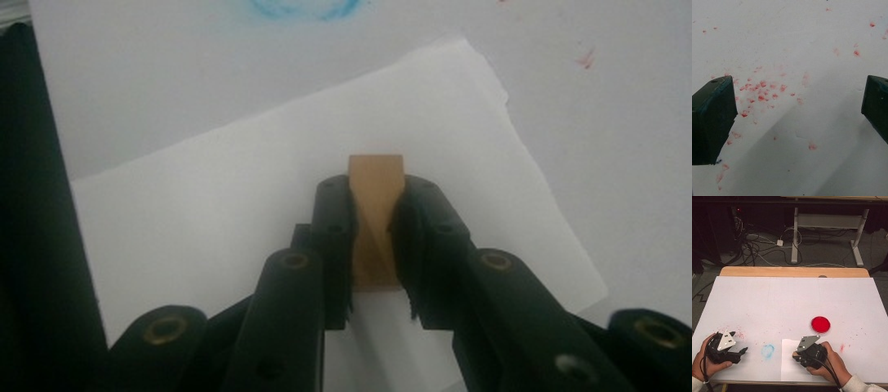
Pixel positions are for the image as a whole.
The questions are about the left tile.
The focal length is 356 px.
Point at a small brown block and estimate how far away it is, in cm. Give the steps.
Position in the image: (376, 218)
Opposite edges: (376, 156), (376, 289)
Size in pixels = 289 - 156 = 133 px
True size ≈ 3.5 cm
Distance from the camera = focal length * true size / size in pixels = 356 * 3.5 / 133 = 9.4 cm
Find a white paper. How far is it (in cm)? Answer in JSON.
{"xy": [244, 204], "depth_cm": 11.6}
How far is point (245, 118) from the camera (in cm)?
12.7
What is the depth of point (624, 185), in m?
0.125
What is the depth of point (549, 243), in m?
0.117
